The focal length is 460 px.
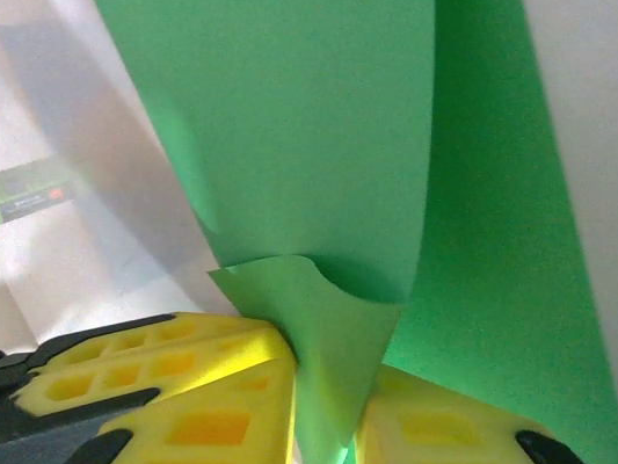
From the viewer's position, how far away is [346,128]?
0.259 ft

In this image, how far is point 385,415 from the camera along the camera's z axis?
0.069 meters

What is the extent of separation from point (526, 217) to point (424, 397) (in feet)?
0.109

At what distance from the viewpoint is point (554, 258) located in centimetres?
6.4

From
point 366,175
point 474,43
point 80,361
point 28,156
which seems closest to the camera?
point 474,43

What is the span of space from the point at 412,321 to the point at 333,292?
1.9 centimetres

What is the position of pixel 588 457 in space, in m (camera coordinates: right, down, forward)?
(0.046, 0.037, 0.074)

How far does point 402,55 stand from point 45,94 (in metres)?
0.170

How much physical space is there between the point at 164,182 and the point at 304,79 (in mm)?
75

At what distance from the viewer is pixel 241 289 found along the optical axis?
0.120 metres

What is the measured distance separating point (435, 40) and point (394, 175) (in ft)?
0.073

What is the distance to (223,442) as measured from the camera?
74 millimetres

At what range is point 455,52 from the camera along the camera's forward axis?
0.061 meters

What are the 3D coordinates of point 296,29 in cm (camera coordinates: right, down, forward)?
(-0.2, -3.5, 7.7)

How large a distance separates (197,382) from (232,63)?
7.0 centimetres

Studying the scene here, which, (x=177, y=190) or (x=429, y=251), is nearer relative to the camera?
(x=429, y=251)

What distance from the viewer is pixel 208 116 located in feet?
0.351

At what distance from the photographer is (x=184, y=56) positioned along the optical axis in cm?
10.4

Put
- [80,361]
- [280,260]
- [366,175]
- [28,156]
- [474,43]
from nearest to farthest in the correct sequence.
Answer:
[474,43]
[366,175]
[280,260]
[80,361]
[28,156]

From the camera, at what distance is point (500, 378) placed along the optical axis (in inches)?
3.14

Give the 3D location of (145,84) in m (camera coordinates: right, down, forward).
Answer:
(-0.044, -0.040, 0.121)

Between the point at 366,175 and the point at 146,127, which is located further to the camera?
the point at 146,127

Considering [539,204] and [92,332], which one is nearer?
[539,204]
